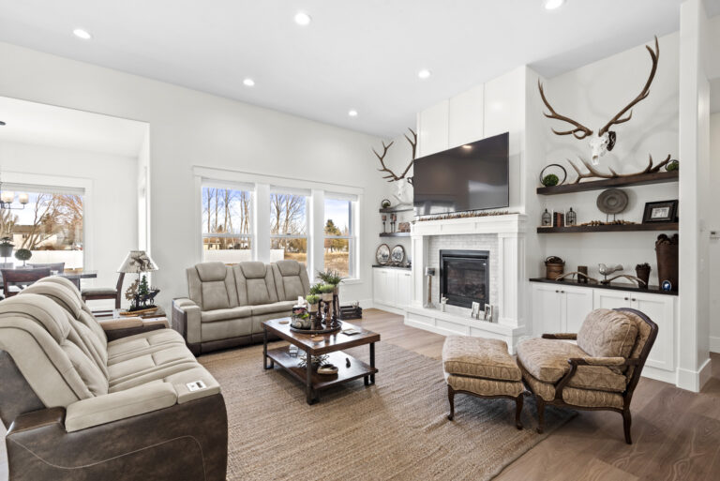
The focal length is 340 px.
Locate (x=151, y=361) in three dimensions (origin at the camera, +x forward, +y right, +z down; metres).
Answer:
(2.24, -1.39, 0.81)

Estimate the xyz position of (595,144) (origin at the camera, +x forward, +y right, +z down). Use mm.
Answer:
(3531, 2482, -1007)

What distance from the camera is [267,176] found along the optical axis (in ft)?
17.2

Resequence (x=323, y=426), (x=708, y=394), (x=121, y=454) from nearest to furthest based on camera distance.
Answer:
(x=121, y=454) → (x=323, y=426) → (x=708, y=394)

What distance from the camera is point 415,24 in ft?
10.5

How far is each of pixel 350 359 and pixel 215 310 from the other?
191 cm

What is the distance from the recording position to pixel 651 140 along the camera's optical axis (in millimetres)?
3502

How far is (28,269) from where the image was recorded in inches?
154

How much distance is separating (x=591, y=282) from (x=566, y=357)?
1794 millimetres

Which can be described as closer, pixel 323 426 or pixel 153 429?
pixel 153 429

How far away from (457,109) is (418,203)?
1436 mm

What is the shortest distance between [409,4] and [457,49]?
925mm

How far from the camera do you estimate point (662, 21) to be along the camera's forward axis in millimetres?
3148

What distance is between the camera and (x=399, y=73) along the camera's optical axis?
4137 millimetres

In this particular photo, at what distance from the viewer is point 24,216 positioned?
16.9 feet

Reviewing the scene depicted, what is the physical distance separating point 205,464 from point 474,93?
4779mm

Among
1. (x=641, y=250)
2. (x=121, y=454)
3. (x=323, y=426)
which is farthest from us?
(x=641, y=250)

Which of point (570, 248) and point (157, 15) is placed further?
point (570, 248)

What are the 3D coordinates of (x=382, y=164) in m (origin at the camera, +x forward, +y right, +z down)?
(6.07, 0.42, -1.37)

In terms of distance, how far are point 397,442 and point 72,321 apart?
2103 millimetres

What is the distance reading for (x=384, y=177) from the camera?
659 cm

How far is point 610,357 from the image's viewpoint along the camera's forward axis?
2.15m

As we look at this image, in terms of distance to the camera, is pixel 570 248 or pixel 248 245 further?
pixel 248 245
